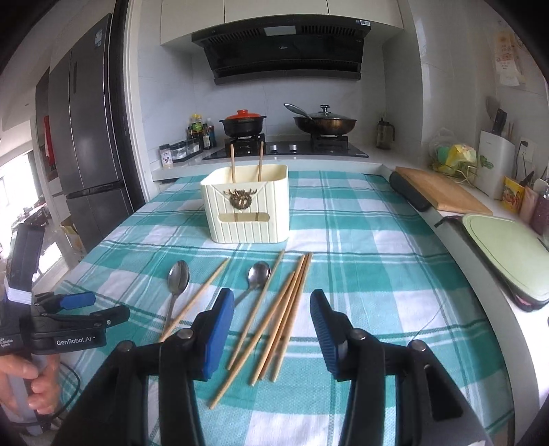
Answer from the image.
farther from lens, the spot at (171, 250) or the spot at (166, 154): The spot at (166, 154)
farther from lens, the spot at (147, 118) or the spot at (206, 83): The spot at (206, 83)
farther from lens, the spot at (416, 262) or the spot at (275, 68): The spot at (275, 68)
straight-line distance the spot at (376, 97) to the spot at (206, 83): 1111 millimeters
